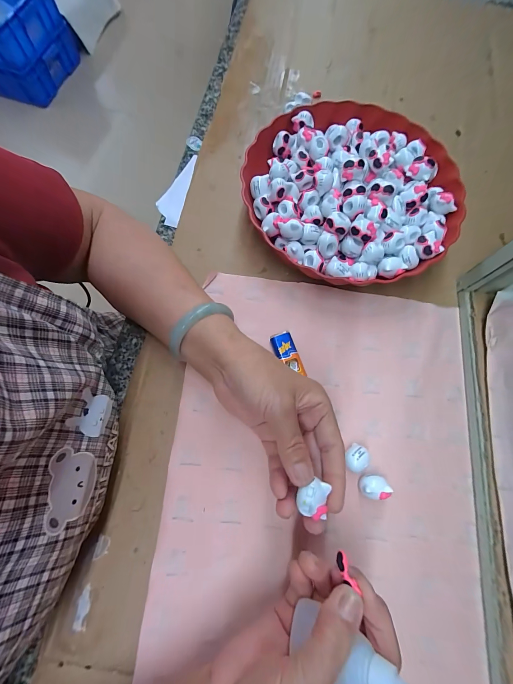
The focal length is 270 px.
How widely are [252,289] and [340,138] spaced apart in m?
0.20

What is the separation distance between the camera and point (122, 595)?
0.23 m

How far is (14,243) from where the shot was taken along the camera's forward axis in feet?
0.65

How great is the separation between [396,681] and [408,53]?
2.403 ft

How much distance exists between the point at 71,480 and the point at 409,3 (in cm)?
85.3

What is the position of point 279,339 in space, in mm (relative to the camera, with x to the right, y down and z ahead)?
(24, -3, 286)

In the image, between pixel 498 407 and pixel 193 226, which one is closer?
pixel 498 407

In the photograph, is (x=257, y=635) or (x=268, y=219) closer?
(x=257, y=635)

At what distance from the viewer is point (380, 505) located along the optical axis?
258 mm

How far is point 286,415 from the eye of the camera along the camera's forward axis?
0.19m

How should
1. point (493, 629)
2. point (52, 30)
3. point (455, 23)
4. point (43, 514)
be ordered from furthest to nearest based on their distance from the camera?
point (52, 30) → point (455, 23) → point (493, 629) → point (43, 514)

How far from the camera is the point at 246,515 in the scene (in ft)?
0.82

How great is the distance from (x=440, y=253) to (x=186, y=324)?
0.27m

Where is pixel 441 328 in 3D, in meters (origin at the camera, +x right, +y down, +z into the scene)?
(0.207, -0.015, 0.305)

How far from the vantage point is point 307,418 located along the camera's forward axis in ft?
0.71

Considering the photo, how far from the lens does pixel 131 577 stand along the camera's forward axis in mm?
235

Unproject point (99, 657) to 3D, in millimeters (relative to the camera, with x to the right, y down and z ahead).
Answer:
(-127, 256, 222)

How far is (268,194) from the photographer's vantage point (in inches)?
11.98

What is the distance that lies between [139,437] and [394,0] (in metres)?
0.83

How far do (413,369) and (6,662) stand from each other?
375 millimetres

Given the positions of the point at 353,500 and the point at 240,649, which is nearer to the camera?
the point at 240,649

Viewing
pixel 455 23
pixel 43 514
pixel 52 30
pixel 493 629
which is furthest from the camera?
pixel 52 30

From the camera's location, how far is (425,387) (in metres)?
0.29
